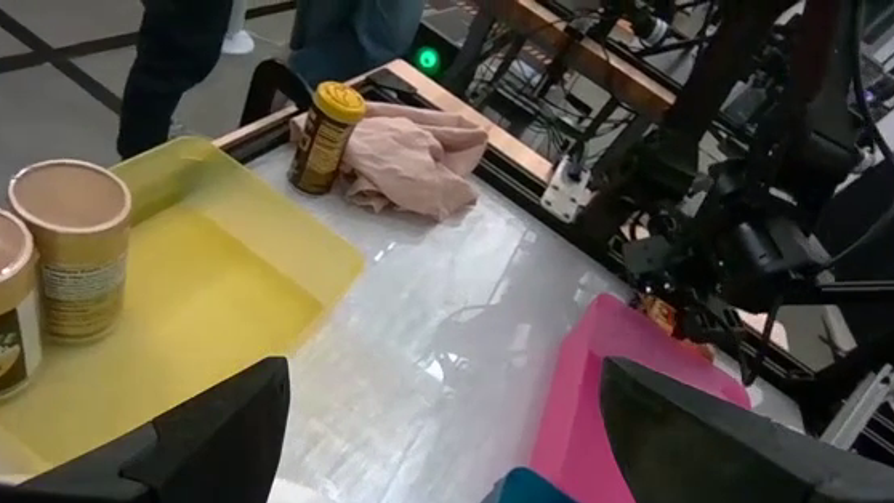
What is the length of the yellow-lidded jar at (x=337, y=112) at its widest or tallest, whichever is longer in inches? Digits only.
Answer: 4.5
Compute the norm of the vector from the tan-lidded jar at (x=69, y=199) to the yellow-lidded jar at (x=337, y=112). Give it in inches. Digits only.
Answer: 10.0
Ignore everything else; how wide is the yellow-lidded jar at (x=337, y=112) in inches? Digits only.
Answer: 1.6
